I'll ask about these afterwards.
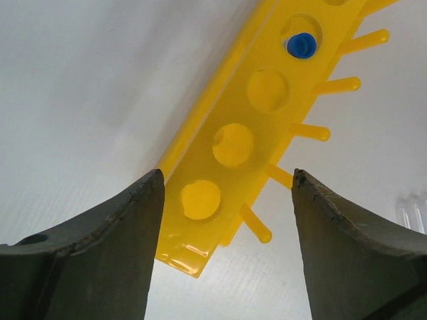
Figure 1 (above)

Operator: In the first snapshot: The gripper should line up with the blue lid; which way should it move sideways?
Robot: Right.
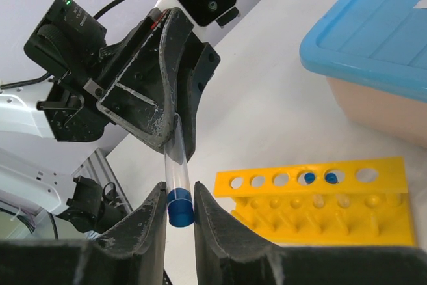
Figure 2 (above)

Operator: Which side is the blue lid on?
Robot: Right.
